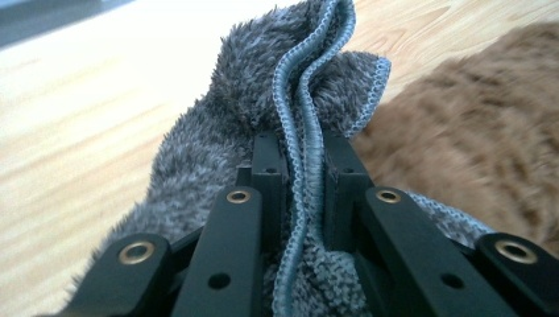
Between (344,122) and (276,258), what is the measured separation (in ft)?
0.201

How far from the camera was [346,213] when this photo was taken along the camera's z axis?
0.275ft

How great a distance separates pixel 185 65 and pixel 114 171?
0.125m

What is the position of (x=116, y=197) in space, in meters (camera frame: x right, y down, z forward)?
(-0.125, 0.030, 0.218)

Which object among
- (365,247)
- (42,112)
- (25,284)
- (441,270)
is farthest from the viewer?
(42,112)

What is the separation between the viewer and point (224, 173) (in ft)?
0.356

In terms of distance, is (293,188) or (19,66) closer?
(293,188)

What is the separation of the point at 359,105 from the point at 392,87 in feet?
0.558

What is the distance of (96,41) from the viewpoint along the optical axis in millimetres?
307

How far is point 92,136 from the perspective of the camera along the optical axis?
247mm

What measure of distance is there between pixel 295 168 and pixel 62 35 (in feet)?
1.169

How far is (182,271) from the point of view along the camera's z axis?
69mm

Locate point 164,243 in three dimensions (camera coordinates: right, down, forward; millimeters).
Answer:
(-25, 19, 63)

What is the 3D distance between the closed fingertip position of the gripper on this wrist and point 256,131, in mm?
19

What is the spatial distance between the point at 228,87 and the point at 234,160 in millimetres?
29

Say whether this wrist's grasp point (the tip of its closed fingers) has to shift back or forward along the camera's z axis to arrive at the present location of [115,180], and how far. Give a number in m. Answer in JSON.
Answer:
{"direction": "forward", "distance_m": 0.118}

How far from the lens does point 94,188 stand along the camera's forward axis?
22.2 centimetres

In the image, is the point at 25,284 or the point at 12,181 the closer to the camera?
the point at 25,284

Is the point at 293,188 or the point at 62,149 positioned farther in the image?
the point at 62,149

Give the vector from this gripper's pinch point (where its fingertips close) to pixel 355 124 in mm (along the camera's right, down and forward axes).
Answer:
(27, -9, 11)

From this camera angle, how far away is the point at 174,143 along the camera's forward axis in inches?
4.83

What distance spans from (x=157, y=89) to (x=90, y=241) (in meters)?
0.144

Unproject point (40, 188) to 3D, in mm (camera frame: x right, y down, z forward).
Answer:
(-188, 23, 223)

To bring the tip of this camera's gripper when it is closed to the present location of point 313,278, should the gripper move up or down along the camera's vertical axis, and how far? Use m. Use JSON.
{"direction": "down", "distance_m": 0.040}

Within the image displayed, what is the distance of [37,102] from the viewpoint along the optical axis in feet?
0.874

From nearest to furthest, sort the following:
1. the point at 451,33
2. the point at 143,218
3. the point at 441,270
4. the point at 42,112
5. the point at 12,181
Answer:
the point at 441,270 < the point at 143,218 < the point at 12,181 < the point at 42,112 < the point at 451,33

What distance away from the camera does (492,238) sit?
0.209 ft
